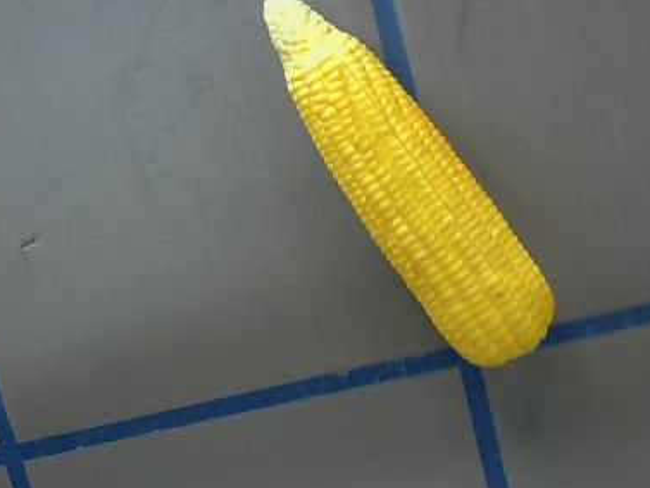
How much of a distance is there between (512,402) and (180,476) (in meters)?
0.17

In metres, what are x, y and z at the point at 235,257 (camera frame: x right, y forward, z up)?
(-0.043, 0.383, -0.007)

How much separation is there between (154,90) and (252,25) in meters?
0.06

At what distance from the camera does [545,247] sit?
1.228 ft

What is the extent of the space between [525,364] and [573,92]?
0.418 ft

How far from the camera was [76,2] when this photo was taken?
369 millimetres

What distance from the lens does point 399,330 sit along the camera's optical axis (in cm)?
38.4

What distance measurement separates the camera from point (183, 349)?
39.1cm

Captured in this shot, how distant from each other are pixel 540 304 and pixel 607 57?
0.376 feet

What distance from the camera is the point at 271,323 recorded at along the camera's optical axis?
38.6 cm

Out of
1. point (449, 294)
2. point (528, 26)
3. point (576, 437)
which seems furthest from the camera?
point (576, 437)

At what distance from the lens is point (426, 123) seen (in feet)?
1.11

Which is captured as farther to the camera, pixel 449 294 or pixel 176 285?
pixel 176 285

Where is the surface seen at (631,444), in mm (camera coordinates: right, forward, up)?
(147, 385, -96)

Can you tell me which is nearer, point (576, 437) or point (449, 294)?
point (449, 294)

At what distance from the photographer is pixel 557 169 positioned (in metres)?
0.37

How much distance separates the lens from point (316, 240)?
1.245 feet

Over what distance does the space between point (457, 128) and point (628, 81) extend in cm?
7.6

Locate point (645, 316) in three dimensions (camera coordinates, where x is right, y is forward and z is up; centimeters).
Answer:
(14.9, 37.6, -3.4)

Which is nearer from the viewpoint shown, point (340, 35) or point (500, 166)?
point (340, 35)

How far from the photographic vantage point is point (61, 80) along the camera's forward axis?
37.5cm

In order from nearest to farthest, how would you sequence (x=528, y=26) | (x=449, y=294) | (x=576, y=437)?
(x=449, y=294) < (x=528, y=26) < (x=576, y=437)

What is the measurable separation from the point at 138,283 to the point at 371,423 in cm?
13.3
